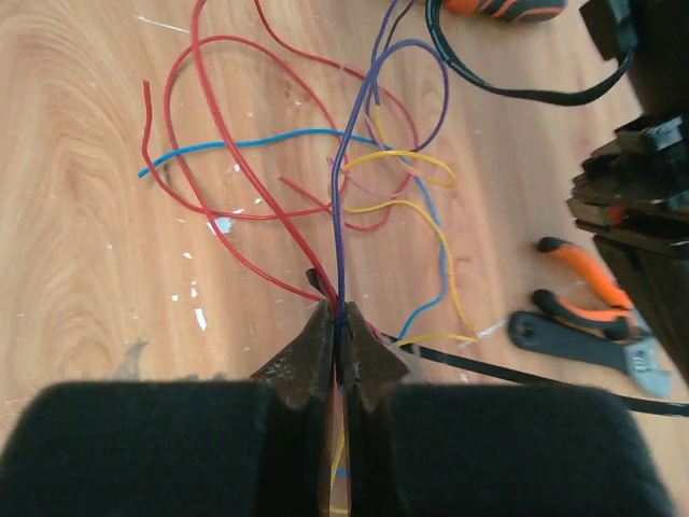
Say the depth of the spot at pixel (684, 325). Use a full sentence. The spot at pixel (684, 325) has a depth from the camera of 11.6 centimetres.
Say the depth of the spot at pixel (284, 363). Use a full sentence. The spot at pixel (284, 363) has a depth from the camera of 8.9 centimetres.
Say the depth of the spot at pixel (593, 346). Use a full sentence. The spot at pixel (593, 346) has a depth from the camera of 29.5 centimetres.
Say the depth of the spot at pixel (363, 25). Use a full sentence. The spot at pixel (363, 25) has a depth from the camera of 25.0 centimetres.
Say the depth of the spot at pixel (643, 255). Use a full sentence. The spot at pixel (643, 255) has a depth from the camera of 11.7 centimetres.
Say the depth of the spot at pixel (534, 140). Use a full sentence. The spot at pixel (534, 140) has a depth from the camera of 32.0 centimetres.
